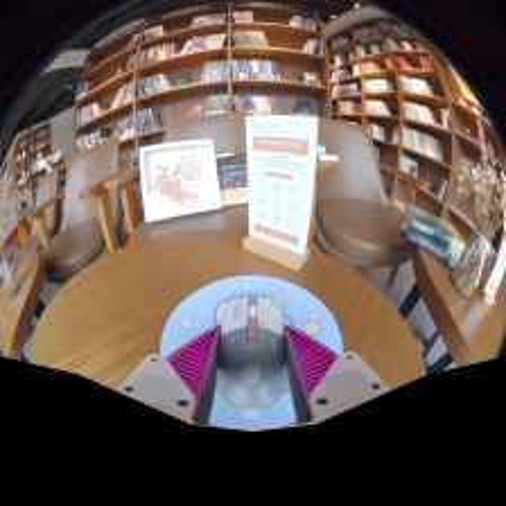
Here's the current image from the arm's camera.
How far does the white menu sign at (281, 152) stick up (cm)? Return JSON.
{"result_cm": 20.6}
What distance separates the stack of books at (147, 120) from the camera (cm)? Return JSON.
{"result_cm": 126.9}
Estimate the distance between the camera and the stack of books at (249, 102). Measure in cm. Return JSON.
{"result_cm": 129.0}
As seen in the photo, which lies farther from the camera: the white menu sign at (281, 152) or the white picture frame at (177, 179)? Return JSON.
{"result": "white picture frame"}
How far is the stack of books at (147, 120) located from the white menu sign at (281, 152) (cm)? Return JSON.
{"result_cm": 176.4}
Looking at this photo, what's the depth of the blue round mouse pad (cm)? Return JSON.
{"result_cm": 22.8}
